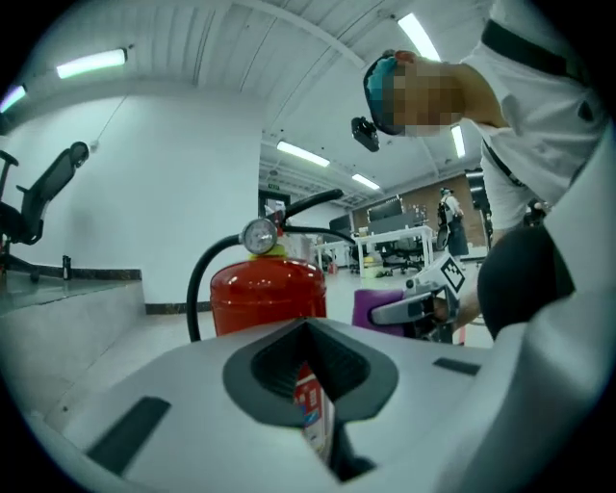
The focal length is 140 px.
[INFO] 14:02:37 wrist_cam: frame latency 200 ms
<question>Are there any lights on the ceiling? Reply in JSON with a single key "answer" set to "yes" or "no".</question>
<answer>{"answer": "yes"}</answer>
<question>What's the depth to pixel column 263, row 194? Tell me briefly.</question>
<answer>14.0 ft.</answer>
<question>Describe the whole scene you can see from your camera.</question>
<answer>A red fire extinguisher with a black hose stands just beyond the gripper, in a large white-walled room. On the right, a person in a white shirt leans over wearing head-mounted gear, near another gripper-like device and something purple. Desks and another person are in the background, and an office chair is at the left.</answer>
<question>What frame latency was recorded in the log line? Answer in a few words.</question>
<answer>200 ms</answer>
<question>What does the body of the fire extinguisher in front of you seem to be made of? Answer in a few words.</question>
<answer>Red painted metal</answer>
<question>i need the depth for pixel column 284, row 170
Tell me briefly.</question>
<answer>Close to 11.2 ft.</answer>
